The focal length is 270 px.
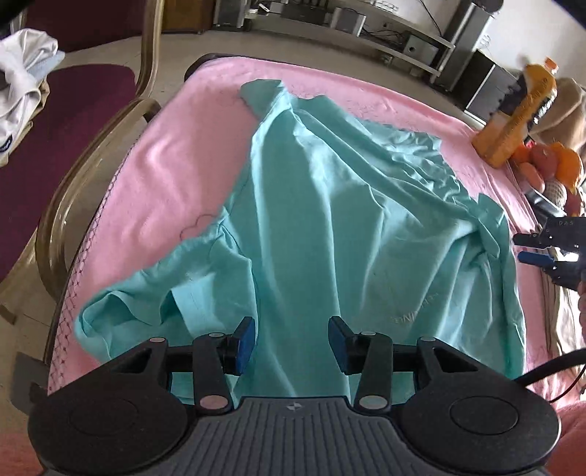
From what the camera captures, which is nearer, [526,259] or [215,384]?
[215,384]

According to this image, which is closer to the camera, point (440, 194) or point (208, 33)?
point (440, 194)

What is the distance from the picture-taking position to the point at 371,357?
82 mm

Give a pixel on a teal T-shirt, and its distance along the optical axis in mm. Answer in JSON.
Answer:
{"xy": [329, 227], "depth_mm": 222}

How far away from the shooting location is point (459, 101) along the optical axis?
1765 mm

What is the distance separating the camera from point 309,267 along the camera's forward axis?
0.674 feet

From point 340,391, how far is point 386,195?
21.0 cm

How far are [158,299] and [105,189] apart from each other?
147 millimetres

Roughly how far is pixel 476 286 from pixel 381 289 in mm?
129

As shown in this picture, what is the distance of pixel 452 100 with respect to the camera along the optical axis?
183.4 cm

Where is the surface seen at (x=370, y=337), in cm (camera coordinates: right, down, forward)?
(2.9, 3.1, 10.0)

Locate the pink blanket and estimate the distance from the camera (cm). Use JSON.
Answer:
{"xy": [175, 146], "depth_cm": 25.6}

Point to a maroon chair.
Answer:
(66, 121)

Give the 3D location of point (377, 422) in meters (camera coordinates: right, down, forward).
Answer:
(0.018, 0.037, 0.052)

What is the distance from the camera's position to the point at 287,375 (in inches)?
6.67

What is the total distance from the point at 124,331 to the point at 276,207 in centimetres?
15.6

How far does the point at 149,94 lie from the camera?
308mm

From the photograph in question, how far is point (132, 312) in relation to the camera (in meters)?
0.150

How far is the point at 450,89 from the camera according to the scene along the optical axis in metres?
1.804

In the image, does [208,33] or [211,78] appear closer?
[211,78]
